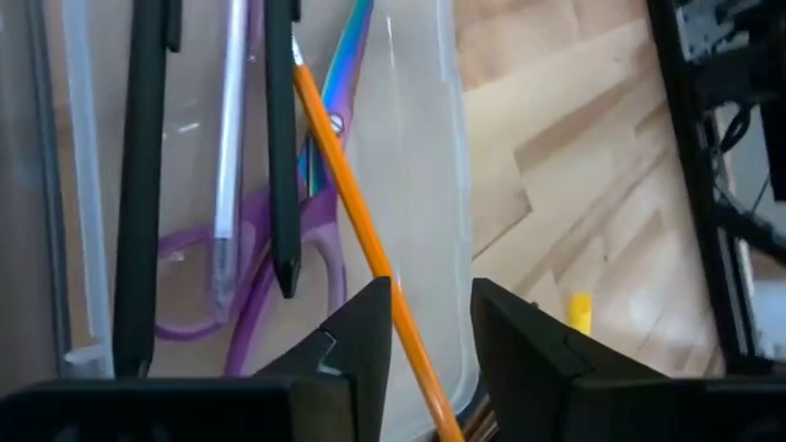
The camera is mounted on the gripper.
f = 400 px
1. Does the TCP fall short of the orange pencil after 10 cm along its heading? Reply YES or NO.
NO
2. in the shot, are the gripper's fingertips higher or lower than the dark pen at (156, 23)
Lower.
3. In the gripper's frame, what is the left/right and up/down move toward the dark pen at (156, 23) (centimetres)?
Left 8.6 cm, then up 7.3 cm.
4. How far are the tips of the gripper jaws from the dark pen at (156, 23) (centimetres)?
Approximately 12.1 cm.
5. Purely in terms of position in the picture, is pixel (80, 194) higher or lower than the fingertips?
Higher.
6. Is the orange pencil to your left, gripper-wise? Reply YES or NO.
YES
